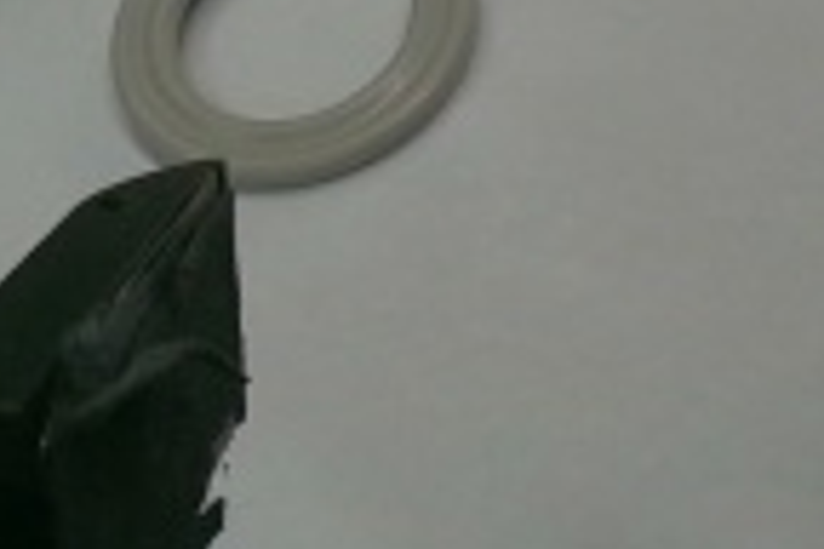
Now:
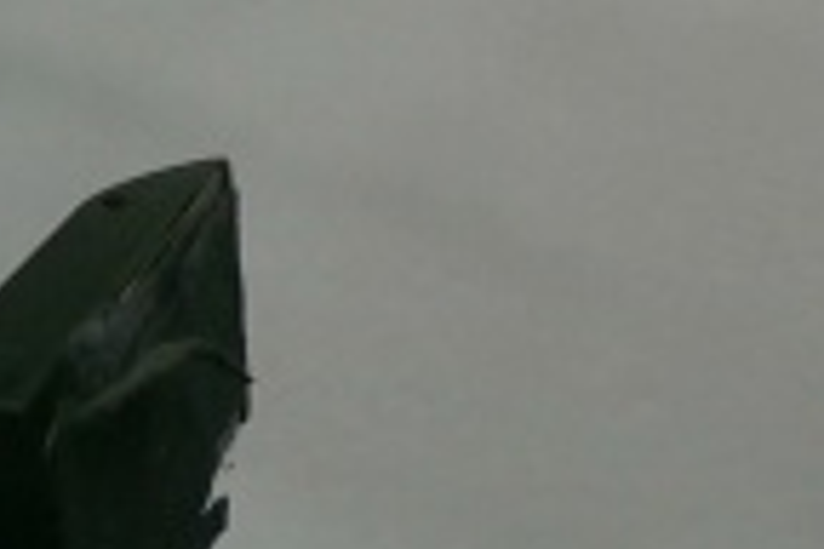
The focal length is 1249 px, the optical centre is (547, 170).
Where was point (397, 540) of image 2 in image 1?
[573, 513]
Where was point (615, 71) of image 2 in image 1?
[802, 30]
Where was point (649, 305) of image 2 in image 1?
out of view
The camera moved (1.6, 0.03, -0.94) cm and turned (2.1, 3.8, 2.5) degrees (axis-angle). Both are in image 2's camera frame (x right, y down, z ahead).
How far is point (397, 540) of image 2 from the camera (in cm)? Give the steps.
Same point in image 1: (573, 513)
Lens distortion: small
Without the rotation = (573, 513) rotated by (-2.1, -3.8, -2.5) degrees = (506, 563)
Disparity in x = 506 − 397 = 109 px
Pixels from centre = 506 − 547 = -41 px
Depth = (focal length × move right − pixels from centre × move ahead) / disparity = (1249 × 1.6 − (-41) × (-0.94)) / 109 = (1998.4 − 38.54) / 109 = 1959.86 / 109 = 18.0 cm
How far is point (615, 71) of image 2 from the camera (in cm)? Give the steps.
Same point in image 1: (802, 30)
Lens distortion: small
Without the rotation = (802, 30) rotated by (-2.1, -3.8, -2.5) degrees = (711, 68)
Disparity in x = 711 − 615 = 96 px
Pixels from centre = 711 − 547 = 164 px
Depth = (focal length × move right − pixels from centre × move ahead) / disparity = (1249 × 1.6 − 164 × (-0.94)) / 96 = (1998.4 − (-154.16)) / 96 = 2152.56 / 96 = 22.4 cm
